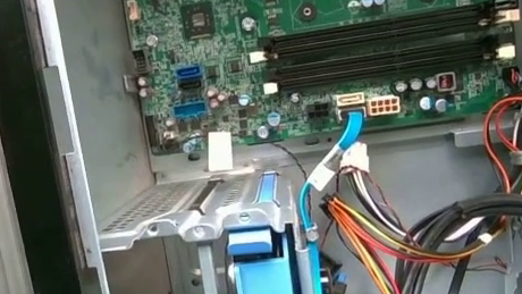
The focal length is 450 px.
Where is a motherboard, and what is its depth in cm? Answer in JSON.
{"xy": [288, 5], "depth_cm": 29.4}
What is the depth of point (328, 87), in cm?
29.8
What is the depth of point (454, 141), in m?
0.305
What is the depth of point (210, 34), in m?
0.303
